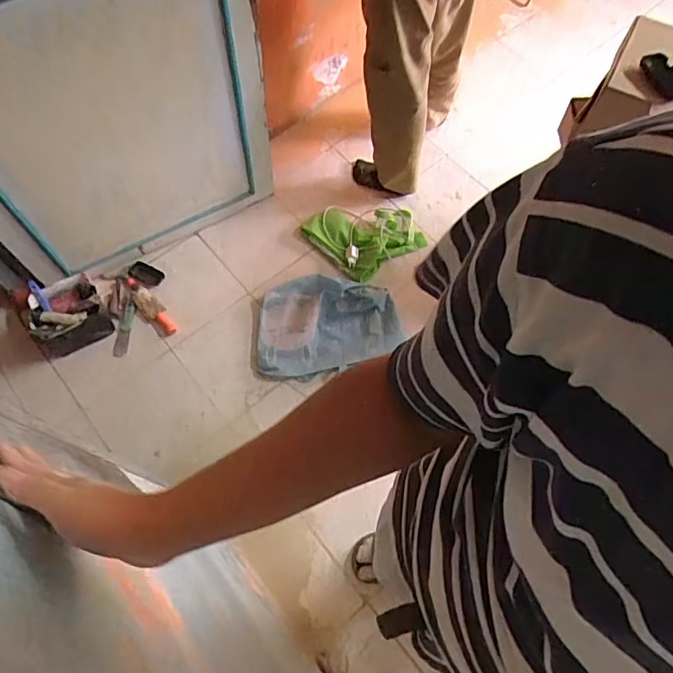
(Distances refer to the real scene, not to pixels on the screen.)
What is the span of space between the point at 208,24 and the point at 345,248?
2.579 ft

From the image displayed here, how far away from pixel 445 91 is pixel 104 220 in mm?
1265

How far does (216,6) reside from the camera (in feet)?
3.724

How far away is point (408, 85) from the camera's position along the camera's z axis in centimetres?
142.1

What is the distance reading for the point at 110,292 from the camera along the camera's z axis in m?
1.651

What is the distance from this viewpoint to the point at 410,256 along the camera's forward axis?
5.696 feet

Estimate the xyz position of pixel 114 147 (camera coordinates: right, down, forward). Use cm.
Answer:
(-59.4, -50.6, 137.9)

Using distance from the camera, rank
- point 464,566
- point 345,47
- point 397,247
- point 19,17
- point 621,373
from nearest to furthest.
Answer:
point 621,373, point 464,566, point 19,17, point 397,247, point 345,47

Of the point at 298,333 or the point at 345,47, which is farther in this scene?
the point at 345,47

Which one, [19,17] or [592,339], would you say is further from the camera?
[19,17]

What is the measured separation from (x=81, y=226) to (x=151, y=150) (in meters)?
0.342

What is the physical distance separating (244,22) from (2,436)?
42.92 inches

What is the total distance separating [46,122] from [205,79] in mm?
402

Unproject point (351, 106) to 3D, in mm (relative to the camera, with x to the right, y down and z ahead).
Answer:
(60, -937, 2117)

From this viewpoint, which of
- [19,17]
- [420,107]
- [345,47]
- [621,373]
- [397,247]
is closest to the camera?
[621,373]

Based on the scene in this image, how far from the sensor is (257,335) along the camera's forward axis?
1.607 metres

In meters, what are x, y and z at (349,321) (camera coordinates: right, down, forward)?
(0.040, -0.045, 1.586)

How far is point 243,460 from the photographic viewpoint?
0.423m

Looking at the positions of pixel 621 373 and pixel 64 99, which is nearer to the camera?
pixel 621 373

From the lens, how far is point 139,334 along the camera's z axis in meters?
1.605

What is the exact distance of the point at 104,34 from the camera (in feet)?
3.587

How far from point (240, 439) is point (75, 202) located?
0.831m

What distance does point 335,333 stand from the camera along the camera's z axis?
1.567m
